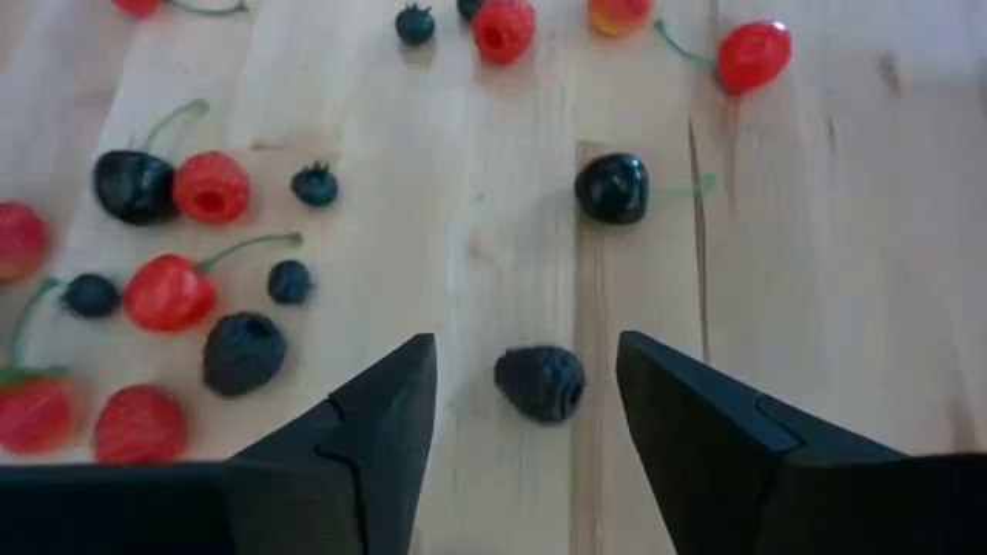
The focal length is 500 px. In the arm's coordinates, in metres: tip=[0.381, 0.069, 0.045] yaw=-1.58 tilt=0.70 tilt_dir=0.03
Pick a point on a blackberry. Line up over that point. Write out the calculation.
Blackberry: at (540, 383)
Going straight down, the gripper lands at: (531, 383)
Gap right in the picture ≈ 0.003 m
Gap up in the picture ≈ 0.000 m
Picture right, in the arm's axes = (cos(yaw), sin(yaw)) = (cos(-1.58), sin(-1.58)) = (-0.009, -1.000)
Picture up, in the arm's axes = (-sin(yaw), cos(yaw)) = (1.000, -0.009)
Move = gap right × picture right + gap up × picture up = 0.003 × (-0.009, -1.000) + 0.000 × (1.000, -0.009) = (0.000, -0.003) m
New position = tip + move = (0.381, 0.069) + (0.000, -0.003) = (0.381, 0.066) m
Distance to move = √(0.000² + (-0.003)²) = 0.003 m
Lined up before the move (within 0.02 m)? 0.003 < 0.02, so yes
